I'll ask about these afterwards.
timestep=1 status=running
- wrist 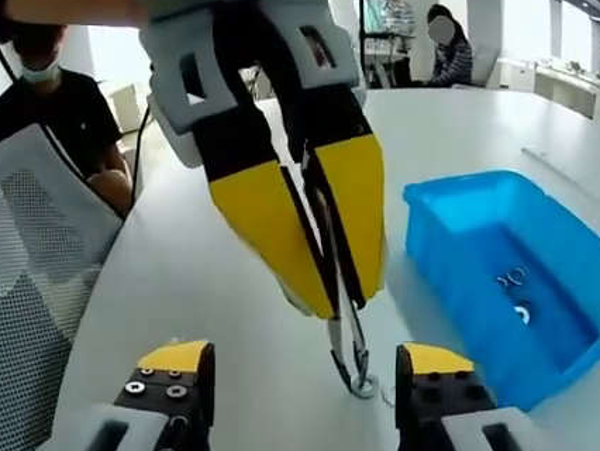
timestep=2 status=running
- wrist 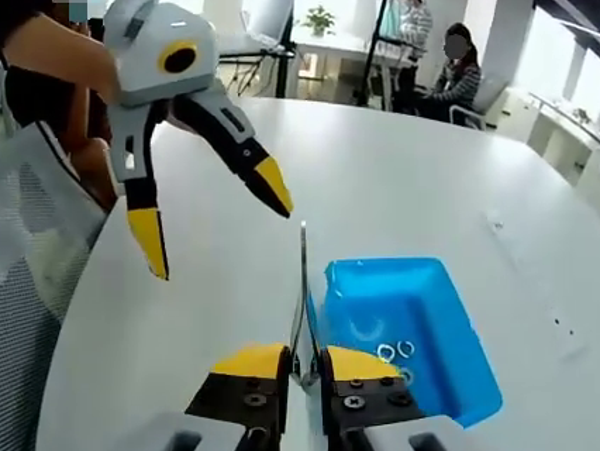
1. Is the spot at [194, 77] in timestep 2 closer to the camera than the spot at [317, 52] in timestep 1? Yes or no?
no
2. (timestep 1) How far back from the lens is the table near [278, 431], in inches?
4.9 inches
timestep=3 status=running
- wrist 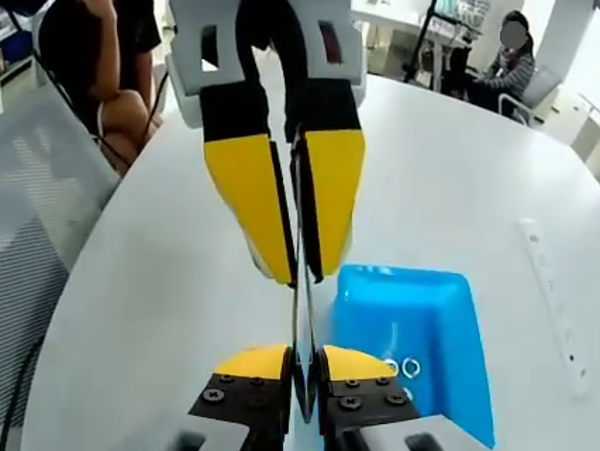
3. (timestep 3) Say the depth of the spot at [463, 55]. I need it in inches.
70.4 inches
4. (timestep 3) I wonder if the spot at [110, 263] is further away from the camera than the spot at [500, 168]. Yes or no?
no
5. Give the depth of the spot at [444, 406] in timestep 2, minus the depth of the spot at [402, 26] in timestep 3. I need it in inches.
-55.1 inches
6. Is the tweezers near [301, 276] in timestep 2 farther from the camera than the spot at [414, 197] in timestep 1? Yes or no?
yes
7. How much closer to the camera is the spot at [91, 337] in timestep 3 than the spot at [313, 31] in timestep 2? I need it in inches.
92.7 inches
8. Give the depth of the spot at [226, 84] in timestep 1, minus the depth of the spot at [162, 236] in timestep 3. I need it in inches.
-7.8 inches
